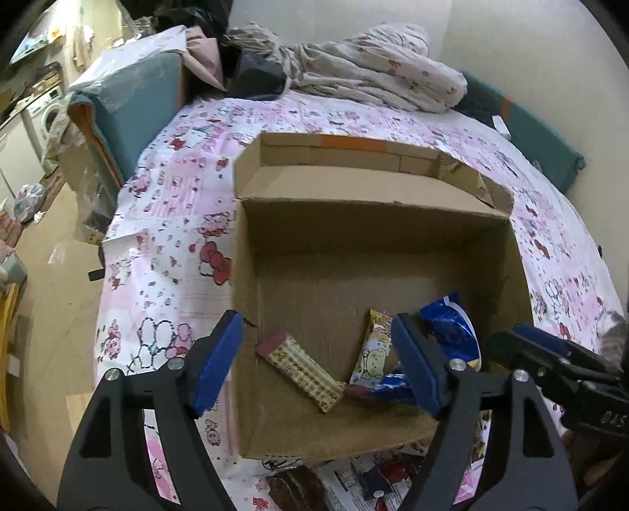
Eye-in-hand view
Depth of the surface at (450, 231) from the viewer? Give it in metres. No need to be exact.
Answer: About 0.23 m
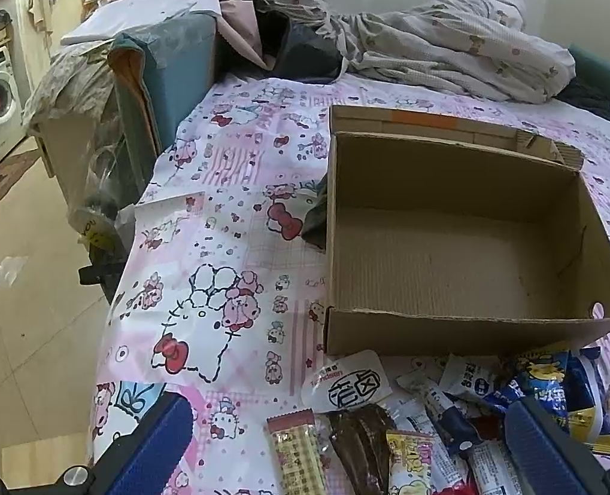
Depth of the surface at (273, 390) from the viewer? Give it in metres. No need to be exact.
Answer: About 0.29 m
